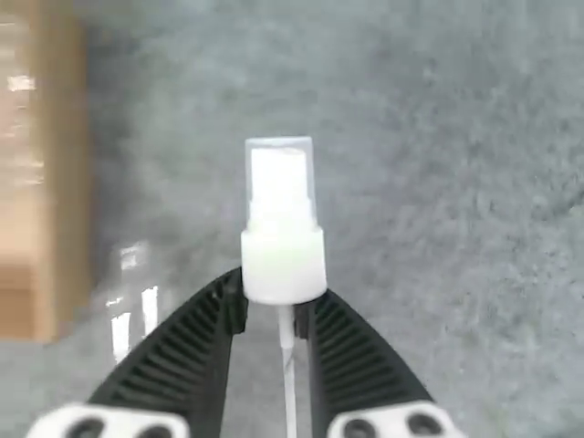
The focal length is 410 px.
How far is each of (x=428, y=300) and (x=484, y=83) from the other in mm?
135

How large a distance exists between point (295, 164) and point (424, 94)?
0.14m

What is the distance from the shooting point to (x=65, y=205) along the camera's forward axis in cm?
19.7

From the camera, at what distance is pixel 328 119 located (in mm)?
232

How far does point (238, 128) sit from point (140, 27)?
2.74 inches

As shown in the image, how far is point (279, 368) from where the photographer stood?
26.4 cm

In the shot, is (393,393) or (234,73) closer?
(393,393)

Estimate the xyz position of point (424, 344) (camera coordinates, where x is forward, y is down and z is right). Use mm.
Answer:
(271, 82, 82)

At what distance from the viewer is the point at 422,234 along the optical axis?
0.25 m

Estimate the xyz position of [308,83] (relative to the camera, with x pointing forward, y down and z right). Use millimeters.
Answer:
(227, -75, 5)

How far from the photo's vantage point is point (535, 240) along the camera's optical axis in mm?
261

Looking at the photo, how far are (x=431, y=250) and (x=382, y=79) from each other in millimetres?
107

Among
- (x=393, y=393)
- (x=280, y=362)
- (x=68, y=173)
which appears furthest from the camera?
(x=280, y=362)

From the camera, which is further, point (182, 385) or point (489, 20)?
point (489, 20)

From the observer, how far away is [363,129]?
0.23 metres

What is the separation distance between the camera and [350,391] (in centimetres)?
8.6

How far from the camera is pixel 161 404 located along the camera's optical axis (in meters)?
0.08

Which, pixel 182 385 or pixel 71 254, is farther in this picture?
pixel 71 254

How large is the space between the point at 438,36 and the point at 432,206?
9.6 centimetres

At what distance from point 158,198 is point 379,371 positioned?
6.98 inches

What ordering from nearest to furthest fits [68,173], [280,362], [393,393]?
[393,393] → [68,173] → [280,362]

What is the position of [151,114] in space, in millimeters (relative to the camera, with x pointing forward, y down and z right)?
(222, -57, -80)

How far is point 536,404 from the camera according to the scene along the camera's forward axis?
0.29 meters
